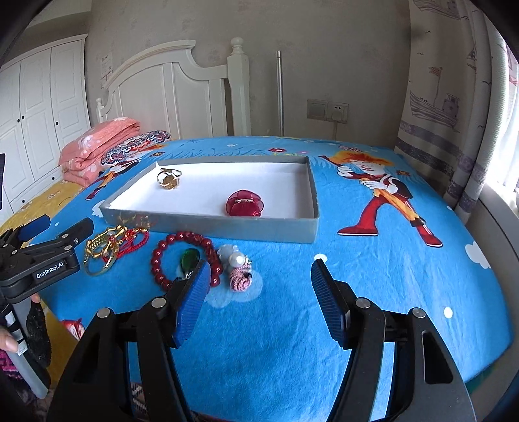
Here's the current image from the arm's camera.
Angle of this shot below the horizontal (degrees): 35
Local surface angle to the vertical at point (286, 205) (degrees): 88
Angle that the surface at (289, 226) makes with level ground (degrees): 88
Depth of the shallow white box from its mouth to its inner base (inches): 1
